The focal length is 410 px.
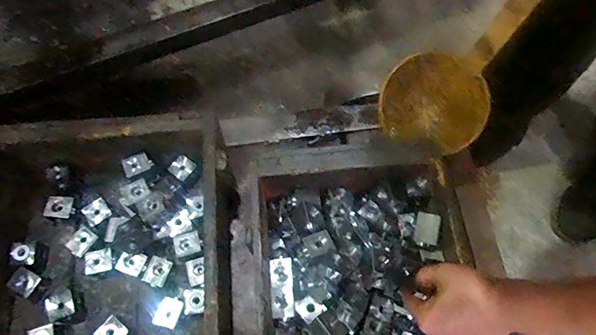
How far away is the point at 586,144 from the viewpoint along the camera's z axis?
0.813m

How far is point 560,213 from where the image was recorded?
785 millimetres

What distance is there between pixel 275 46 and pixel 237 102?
14.7cm

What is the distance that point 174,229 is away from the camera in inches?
22.54

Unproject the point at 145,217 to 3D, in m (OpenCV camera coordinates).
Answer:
(-0.201, 0.067, 0.548)

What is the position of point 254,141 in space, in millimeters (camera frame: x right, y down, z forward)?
(-72, -44, 686)

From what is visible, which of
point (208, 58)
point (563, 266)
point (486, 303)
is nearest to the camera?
point (486, 303)

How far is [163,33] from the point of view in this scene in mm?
808

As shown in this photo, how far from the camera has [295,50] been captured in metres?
0.897

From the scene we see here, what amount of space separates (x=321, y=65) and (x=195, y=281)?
1.866 feet

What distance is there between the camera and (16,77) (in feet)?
2.467

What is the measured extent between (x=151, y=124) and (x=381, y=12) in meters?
0.661

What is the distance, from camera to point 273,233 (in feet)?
1.791

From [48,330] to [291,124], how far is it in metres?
0.445

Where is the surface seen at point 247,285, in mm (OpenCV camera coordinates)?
(-74, 171, 599)

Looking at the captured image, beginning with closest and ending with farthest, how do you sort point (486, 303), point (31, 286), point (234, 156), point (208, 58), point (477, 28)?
point (486, 303) < point (31, 286) < point (234, 156) < point (208, 58) < point (477, 28)

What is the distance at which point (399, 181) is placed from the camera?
531mm

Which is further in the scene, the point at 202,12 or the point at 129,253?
the point at 202,12

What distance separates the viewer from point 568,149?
0.817 meters

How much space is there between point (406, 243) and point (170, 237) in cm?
31.4

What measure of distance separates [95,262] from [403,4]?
0.865 metres

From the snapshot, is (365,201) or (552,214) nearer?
(365,201)

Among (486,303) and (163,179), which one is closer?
(486,303)
